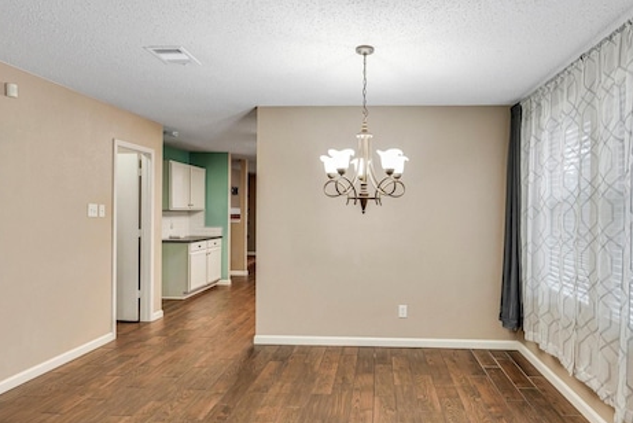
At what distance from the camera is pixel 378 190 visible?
3095mm

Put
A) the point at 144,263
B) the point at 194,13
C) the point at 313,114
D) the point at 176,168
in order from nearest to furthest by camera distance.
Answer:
the point at 194,13, the point at 313,114, the point at 144,263, the point at 176,168

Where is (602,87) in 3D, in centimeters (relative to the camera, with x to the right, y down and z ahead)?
(177, -77, 246)

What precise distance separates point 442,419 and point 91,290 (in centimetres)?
353

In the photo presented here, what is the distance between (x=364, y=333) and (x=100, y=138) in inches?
130

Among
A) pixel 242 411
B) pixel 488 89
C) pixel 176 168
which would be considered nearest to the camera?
pixel 242 411

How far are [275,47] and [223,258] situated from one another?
5766mm

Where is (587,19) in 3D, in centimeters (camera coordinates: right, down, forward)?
(152, -107, 223)

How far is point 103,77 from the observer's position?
3.64 m

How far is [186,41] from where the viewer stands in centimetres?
279

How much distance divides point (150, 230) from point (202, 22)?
11.6 feet

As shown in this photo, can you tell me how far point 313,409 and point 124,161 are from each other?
4032mm

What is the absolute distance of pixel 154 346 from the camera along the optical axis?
4.49 metres

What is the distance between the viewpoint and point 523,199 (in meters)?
3.81

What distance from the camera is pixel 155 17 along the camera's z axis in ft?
8.09

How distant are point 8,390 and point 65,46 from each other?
8.48 ft

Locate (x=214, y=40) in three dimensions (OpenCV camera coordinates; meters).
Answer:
(-0.62, -1.07, 2.75)

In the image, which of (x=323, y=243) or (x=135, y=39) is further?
(x=323, y=243)

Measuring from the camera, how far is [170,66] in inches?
128

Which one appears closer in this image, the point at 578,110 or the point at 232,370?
the point at 578,110

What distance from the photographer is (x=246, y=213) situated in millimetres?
8765

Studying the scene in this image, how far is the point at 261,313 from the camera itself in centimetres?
446
